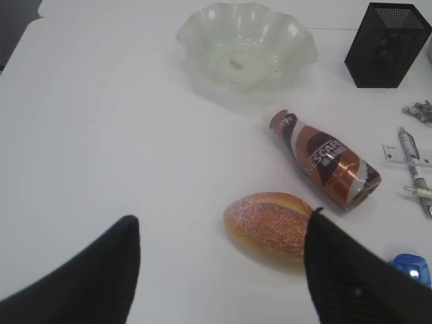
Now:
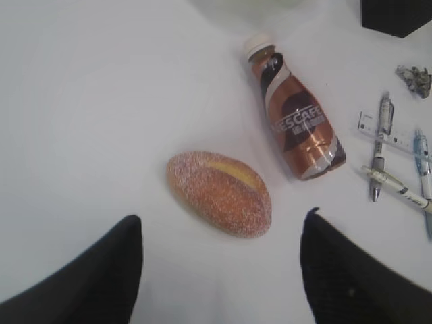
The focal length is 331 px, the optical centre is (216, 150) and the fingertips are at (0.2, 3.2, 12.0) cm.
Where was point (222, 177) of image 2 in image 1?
[271, 206]
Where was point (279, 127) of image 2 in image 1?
[310, 165]
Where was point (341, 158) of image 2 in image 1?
[374, 174]
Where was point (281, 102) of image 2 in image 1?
[305, 145]
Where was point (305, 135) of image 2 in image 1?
[334, 164]
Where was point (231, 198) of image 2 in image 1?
[284, 220]
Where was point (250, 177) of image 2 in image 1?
[296, 204]
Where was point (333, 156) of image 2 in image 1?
[365, 175]
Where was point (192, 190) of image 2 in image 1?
[248, 222]
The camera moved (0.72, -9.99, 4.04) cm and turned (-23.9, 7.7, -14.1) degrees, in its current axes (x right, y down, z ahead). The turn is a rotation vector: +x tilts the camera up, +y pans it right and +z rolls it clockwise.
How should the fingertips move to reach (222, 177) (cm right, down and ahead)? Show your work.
Match in image 1: (271, 206)
Lens distortion: small
With the camera's turn undone = (271, 206) rotated by (23.9, -7.7, 14.1) degrees = (228, 73)
Parallax in y = 73 - 177 = -104 px
Pixels from centre = 73 - 150 = -77 px
Depth = (focal length × move down - pixels from centre × move ahead) / parallax = (331 × (-9.99) - (-77) × 4.04) / (-104) = (-3306.69 - (-311.08)) / (-104) = -2995.61 / (-104) = 28.8 cm
Right of the camera = (x - centre x) × depth / focal length = (222 - 216) × 28.8 / 331 = 0.5 cm
Down from the camera = (y - centre y) × depth / focal length = (177 - 150) × 28.8 / 331 = 2.3 cm
From the fingertips = (right, down, depth) - fingertips = (0.5, 2.3, 28.8) - (0.2, 3.2, 12.0) = (0.3, -0.9, 16.8) cm
Would the fingertips close on that exact spot? no
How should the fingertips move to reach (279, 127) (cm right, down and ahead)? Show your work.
Match in image 1: (310, 165)
Lens distortion: small
With the camera's turn undone = (310, 165) rotated by (23.9, -7.7, 14.1) degrees = (278, 42)
Parallax in y = 42 - 127 = -85 px
Pixels from centre = 42 - 150 = -108 px
Depth = (focal length × move down - pixels from centre × move ahead) / parallax = (331 × (-9.99) - (-108) × 4.04) / (-85) = (-3306.69 - (-436.32)) / (-85) = -2870.37 / (-85) = 33.8 cm
Right of the camera = (x - centre x) × depth / focal length = (279 - 216) × 33.8 / 331 = 6.4 cm
Down from the camera = (y - centre y) × depth / focal length = (127 - 150) × 33.8 / 331 = -2.3 cm
From the fingertips = (right, down, depth) - fingertips = (6.4, -2.3, 33.8) - (0.2, 3.2, 12.0) = (6.2, -5.5, 21.8) cm
Would the fingertips close on that exact spot? no
